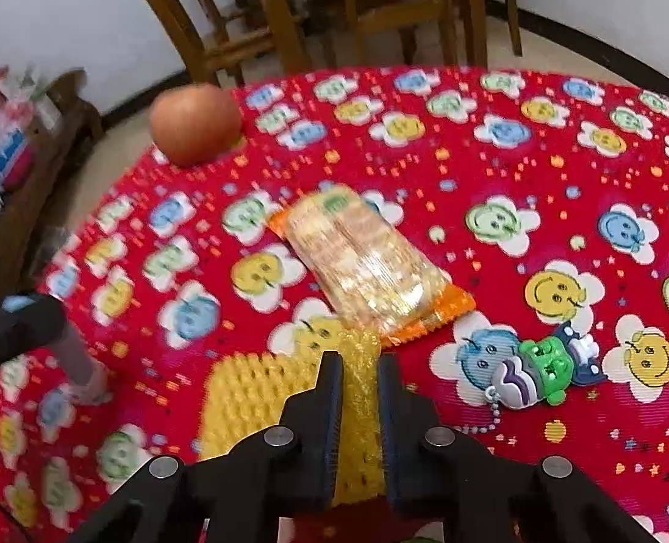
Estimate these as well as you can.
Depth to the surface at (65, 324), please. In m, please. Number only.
0.124
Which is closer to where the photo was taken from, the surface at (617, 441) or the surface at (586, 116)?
surface at (617, 441)
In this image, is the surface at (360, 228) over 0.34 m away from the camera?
No.
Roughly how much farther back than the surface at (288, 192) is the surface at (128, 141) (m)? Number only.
1.549
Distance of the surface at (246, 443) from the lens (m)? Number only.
0.074
